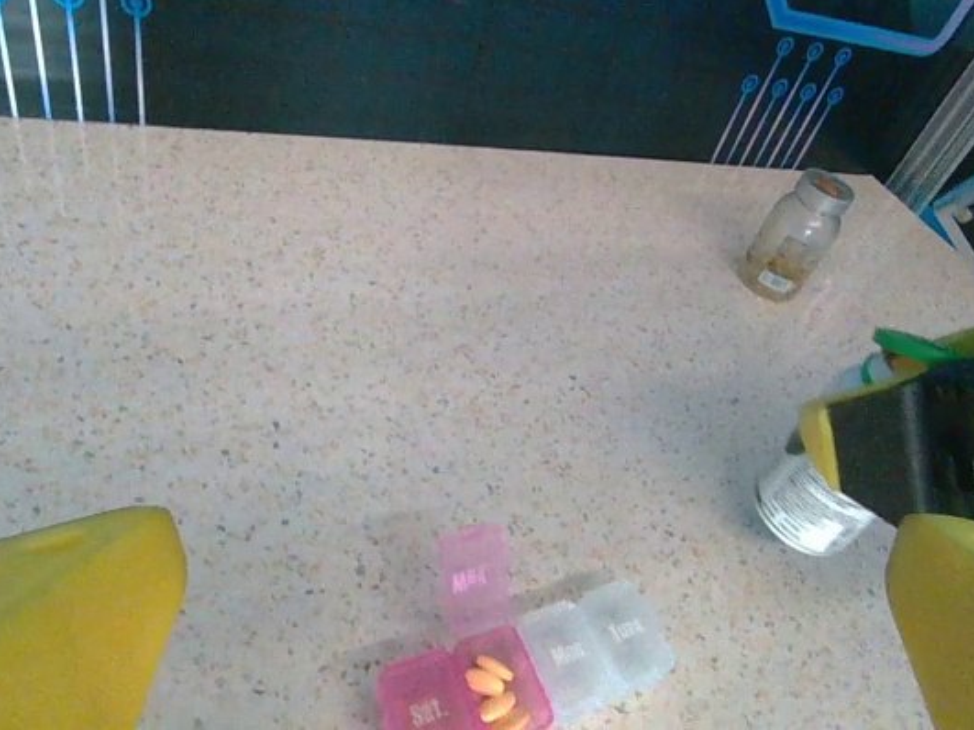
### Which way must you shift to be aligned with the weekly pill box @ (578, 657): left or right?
The weekly pill box @ (578, 657)? right.

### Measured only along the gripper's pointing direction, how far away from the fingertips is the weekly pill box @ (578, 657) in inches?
About 4.5 inches, forward only.

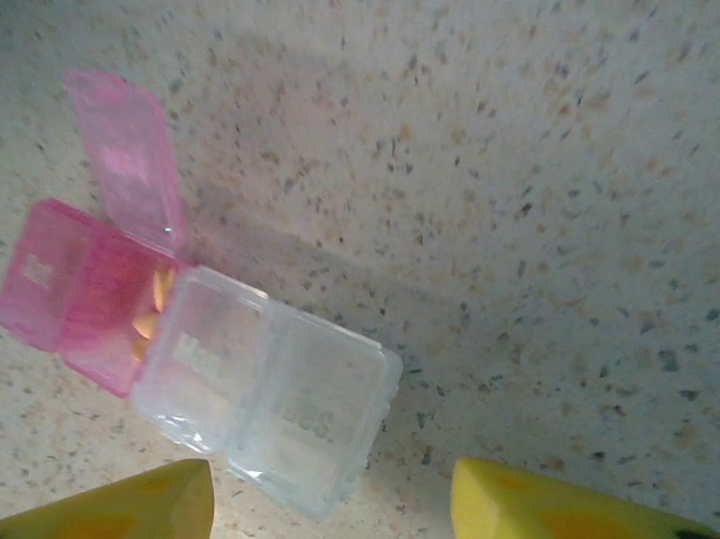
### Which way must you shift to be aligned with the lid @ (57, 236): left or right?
The lid @ (57, 236)? left.

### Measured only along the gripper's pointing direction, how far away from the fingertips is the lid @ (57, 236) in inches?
About 2.4 inches, forward only.

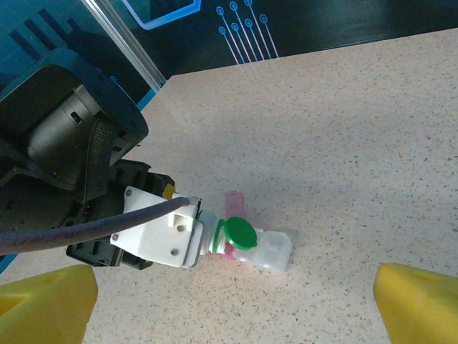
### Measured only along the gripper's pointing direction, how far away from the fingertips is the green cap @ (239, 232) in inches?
About 6.2 inches, forward only.

